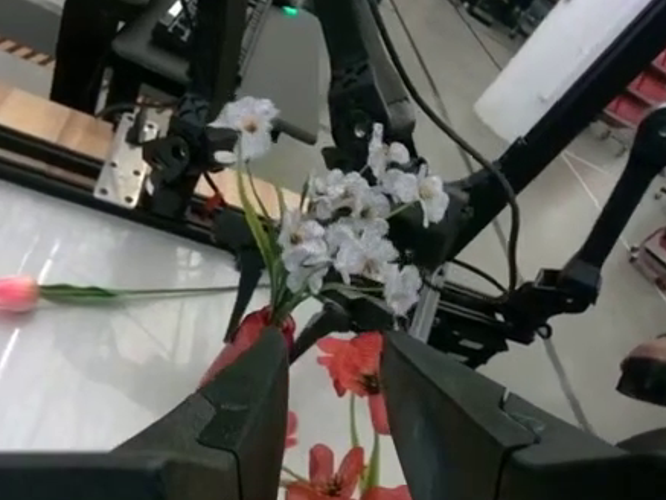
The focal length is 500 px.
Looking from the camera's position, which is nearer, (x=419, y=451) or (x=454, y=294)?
(x=419, y=451)

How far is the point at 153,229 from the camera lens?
59.9cm

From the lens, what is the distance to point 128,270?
1.769ft

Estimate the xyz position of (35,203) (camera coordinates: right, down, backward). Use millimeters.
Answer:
(-336, -53, -532)

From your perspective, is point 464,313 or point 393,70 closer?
point 393,70

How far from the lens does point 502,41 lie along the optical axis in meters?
5.710

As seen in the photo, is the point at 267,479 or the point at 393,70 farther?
the point at 393,70

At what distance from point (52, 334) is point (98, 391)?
0.234 ft

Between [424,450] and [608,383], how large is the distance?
303.2cm

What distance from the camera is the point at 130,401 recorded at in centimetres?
44.2

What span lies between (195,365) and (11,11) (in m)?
2.398

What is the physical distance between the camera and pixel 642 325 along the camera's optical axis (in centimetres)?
336.2

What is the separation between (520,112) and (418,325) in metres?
3.975

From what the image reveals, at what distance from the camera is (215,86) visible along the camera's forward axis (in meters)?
0.500

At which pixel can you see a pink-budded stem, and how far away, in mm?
(8, 294), 421 mm

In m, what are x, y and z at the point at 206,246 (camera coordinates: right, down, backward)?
(-0.164, -0.005, -0.626)

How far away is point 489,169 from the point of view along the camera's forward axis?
60.0cm

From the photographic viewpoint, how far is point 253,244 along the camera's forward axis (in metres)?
0.430
